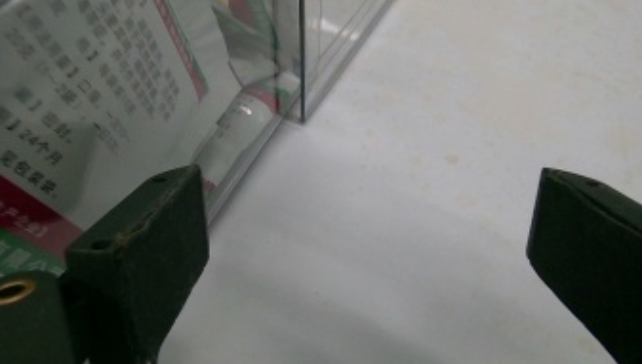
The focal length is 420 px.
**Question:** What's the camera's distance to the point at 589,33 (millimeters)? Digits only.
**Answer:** 231

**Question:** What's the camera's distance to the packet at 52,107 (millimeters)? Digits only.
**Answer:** 71

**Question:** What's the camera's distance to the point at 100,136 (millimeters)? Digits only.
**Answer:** 83

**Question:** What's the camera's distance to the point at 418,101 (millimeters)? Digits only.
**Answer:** 193

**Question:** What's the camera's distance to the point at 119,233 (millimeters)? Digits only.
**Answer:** 65

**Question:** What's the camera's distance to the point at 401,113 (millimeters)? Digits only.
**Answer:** 189

